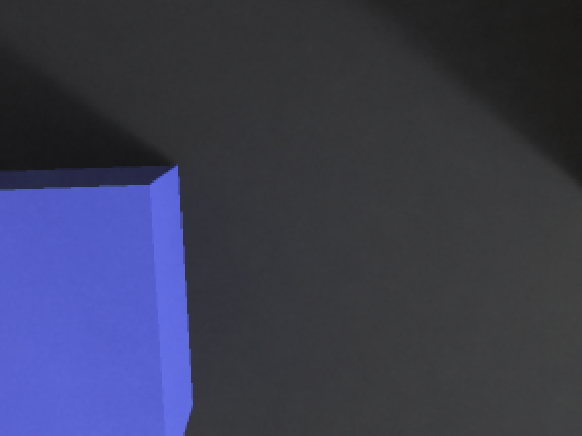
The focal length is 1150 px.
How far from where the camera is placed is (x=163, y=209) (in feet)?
0.612

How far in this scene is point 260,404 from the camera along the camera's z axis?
221 mm

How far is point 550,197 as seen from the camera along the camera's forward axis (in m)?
0.217

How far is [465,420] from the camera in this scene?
22.1cm
